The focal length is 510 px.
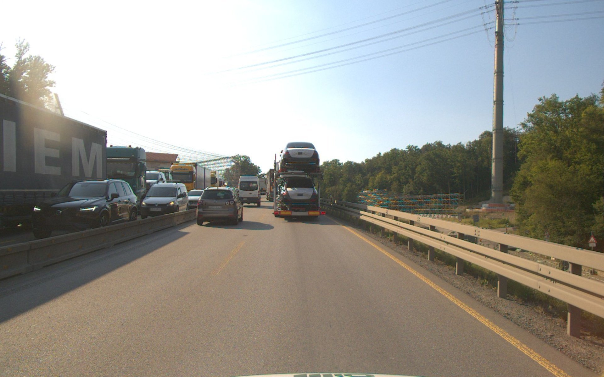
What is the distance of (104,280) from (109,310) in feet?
7.00

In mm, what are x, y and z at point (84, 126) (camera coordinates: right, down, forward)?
(-9333, -2352, 21298)

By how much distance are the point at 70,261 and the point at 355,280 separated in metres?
5.86

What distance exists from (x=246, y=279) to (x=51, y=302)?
290 cm

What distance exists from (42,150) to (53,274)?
10182 mm

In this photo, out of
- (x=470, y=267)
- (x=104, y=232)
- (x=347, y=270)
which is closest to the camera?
(x=347, y=270)

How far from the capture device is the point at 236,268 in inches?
376

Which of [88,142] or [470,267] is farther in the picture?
[88,142]

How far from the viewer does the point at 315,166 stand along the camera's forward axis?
24951 millimetres

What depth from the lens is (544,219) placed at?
64.4 m

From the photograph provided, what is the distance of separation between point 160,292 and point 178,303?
861 millimetres

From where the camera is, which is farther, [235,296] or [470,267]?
[470,267]

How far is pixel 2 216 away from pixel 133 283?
9.43 m

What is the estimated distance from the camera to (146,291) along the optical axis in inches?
294

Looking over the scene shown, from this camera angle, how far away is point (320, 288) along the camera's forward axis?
7.79m

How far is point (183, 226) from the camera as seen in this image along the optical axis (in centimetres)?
2047

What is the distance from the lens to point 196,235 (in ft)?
53.7

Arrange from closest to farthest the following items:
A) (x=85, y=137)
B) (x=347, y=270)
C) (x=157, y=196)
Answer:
(x=347, y=270) → (x=85, y=137) → (x=157, y=196)

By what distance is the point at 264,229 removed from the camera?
1923 cm

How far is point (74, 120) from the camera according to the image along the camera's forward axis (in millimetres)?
20246

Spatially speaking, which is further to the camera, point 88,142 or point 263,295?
point 88,142

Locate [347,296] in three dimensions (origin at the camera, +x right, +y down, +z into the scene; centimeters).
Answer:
(57, 150, 719)

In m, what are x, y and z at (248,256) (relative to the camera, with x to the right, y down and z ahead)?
(-1.30, 1.51, 11.26)
